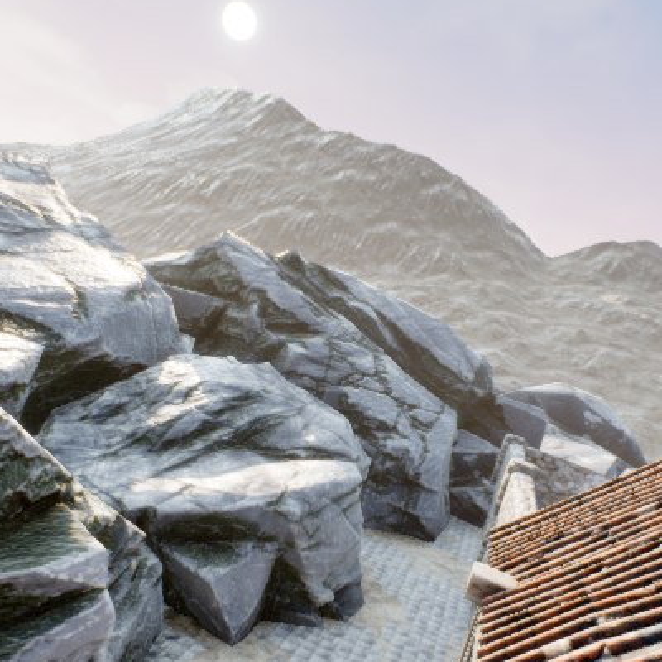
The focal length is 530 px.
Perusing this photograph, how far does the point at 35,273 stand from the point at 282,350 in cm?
736

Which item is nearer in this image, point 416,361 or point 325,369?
point 325,369

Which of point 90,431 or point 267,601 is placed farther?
point 90,431

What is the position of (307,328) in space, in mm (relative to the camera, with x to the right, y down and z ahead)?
(-792, -2, 18025)

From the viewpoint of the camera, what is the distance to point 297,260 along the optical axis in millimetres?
21218

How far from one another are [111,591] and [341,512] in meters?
4.53

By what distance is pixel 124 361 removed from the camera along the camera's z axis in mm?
11382

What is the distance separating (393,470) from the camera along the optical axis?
14.8m

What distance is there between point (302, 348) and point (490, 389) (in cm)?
1211

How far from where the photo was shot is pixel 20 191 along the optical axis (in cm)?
1441

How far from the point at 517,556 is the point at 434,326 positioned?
17.3 meters

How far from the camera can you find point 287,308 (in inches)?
719

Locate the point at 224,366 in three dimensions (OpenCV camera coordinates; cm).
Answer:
(-264, 94, 1321)

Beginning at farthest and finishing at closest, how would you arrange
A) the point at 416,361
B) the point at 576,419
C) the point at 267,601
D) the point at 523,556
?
the point at 576,419, the point at 416,361, the point at 267,601, the point at 523,556

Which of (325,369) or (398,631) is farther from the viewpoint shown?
(325,369)

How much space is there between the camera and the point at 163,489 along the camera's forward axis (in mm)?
8573

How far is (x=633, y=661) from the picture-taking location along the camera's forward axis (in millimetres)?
2811

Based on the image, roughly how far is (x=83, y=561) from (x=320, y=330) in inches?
556

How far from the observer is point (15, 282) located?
10561mm

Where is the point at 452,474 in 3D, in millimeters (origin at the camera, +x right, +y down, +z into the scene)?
(4305, 5109, 18190)

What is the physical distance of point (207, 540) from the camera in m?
8.16

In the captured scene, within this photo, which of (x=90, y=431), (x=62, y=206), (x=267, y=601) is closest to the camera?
(x=267, y=601)

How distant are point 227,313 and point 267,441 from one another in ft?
26.1
